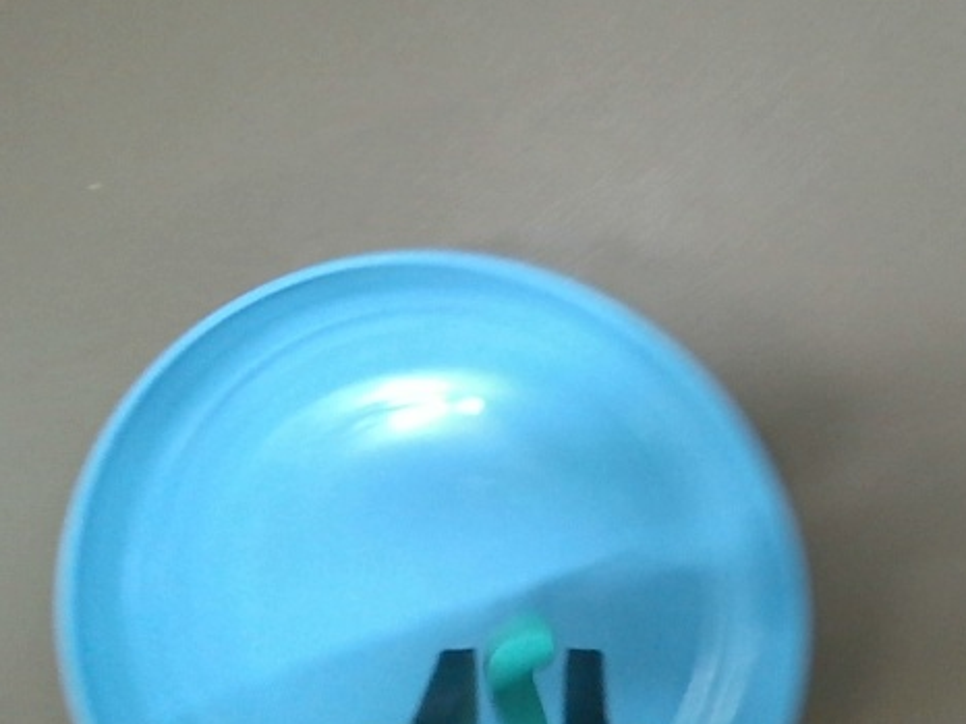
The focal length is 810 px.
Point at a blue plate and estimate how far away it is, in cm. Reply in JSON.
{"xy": [399, 455], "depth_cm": 23.0}
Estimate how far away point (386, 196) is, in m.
0.23
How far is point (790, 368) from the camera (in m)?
0.23
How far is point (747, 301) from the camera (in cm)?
22.9
